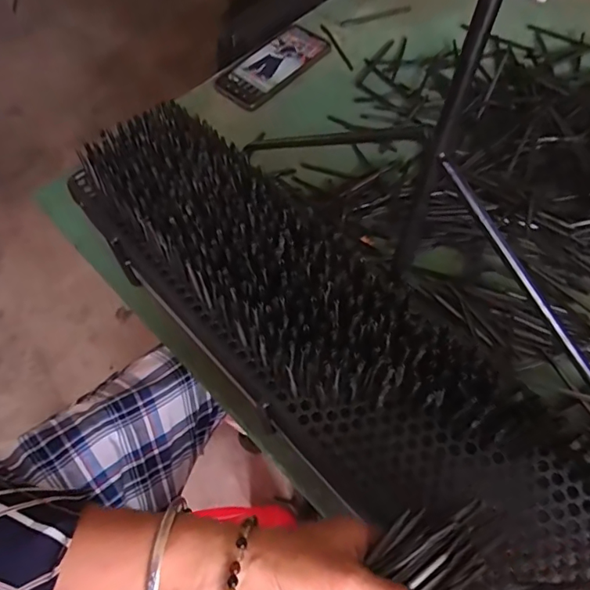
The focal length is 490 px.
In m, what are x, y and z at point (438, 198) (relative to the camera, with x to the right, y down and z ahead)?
(0.160, -0.107, 0.544)

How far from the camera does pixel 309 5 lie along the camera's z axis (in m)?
0.730

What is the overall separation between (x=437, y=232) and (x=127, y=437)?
0.391 m

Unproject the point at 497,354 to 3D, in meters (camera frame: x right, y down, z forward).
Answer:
(0.187, 0.054, 0.451)

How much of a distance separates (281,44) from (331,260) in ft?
1.498

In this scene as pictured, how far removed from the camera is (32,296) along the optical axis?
1.304 meters

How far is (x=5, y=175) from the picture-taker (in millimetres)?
1564

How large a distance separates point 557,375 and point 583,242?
153 mm

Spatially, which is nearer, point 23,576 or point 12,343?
point 23,576

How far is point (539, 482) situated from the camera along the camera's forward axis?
0.326 m

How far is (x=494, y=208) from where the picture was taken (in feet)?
1.726

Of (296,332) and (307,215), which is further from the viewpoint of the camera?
(307,215)

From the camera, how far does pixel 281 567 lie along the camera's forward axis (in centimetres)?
25.1

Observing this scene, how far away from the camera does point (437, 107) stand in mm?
613

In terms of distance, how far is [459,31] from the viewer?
0.701m

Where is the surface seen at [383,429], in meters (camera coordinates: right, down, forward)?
(0.064, 0.097, 0.351)

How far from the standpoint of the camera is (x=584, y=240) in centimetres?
49.9

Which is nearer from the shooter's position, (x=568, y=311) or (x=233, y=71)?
(x=568, y=311)

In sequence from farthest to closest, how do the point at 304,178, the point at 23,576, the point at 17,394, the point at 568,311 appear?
the point at 17,394 > the point at 304,178 > the point at 568,311 > the point at 23,576

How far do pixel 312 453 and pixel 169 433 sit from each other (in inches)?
8.93

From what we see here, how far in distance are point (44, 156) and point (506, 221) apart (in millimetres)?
1447

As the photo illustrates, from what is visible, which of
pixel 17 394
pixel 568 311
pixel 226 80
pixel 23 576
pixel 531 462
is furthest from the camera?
pixel 17 394

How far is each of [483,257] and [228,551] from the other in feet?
1.237
